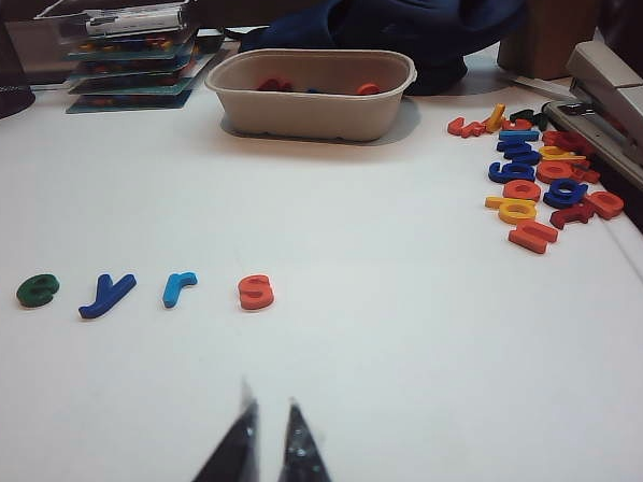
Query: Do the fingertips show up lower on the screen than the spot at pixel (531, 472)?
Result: No.
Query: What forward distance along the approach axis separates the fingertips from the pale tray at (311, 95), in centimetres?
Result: Measured along the approach axis, the fingertips are short of the pale tray by 33.9 cm.
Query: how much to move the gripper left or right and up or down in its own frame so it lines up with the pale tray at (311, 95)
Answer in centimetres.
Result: In the gripper frame, pointing the fingers straight at the pale tray at (311, 95) calls for a shift of 0.3 cm left and 4.1 cm down.
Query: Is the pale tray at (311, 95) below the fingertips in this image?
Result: No.
